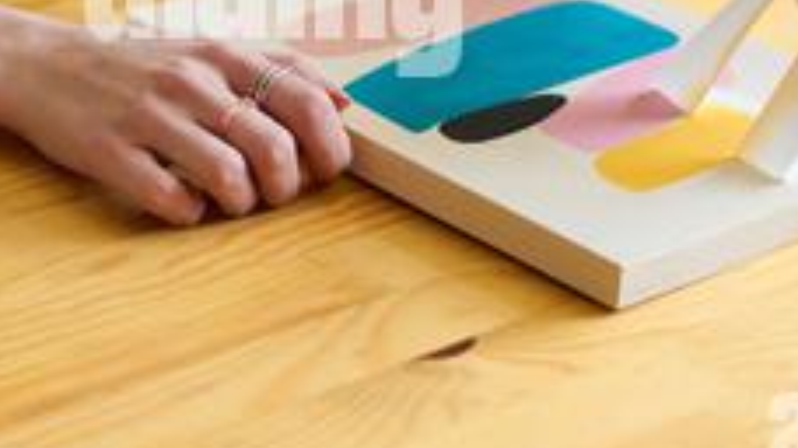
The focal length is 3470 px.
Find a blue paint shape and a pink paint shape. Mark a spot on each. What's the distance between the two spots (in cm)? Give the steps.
Blue paint shape: at (505, 61), depth ≈ 140.8 cm
Pink paint shape: at (418, 12), depth ≈ 145.7 cm
Difference in the image plane ≈ 3.9 cm
Depth difference = 145.7 - 140.8 = 4.9 cm
Distance = √(difference in the image plane² + depth difference²) = √(3.9² + 4.9²) = 6.3 cm
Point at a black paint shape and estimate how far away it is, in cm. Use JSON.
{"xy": [502, 120], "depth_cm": 136.2}
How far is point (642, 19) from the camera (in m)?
1.455
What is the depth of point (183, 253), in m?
1.300
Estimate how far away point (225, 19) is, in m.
1.461
